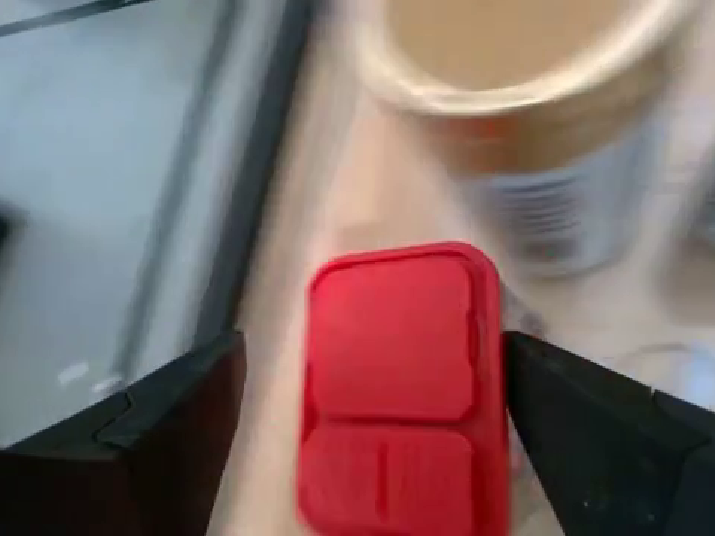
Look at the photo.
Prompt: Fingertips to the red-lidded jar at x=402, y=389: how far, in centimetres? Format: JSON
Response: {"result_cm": 2}

